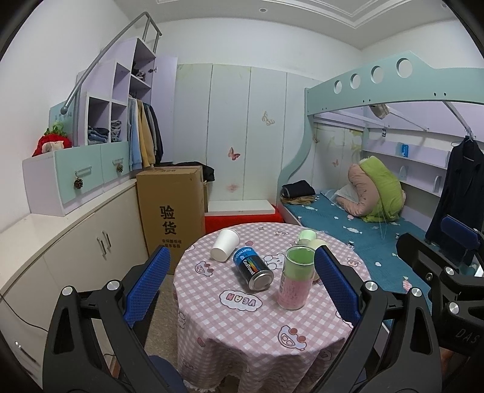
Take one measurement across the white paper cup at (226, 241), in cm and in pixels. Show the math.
Actual size ≈ 10.3 cm
Endpoints: (217, 261), (233, 230)
Size in pixels = √((233 − 217)² + (261 − 230)²) = 35 px
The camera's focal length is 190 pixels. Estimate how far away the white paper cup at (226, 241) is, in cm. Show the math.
Distance = focal length × actual size / size in pixels = 190 × 10.3 / 35 = 55.9 cm
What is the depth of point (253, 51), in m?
1.549
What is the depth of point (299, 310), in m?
0.328
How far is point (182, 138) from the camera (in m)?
1.723
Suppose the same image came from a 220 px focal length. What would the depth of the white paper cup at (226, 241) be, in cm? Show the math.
Distance = focal length × actual size / size in pixels = 220 × 10.3 / 35 = 64.7 cm
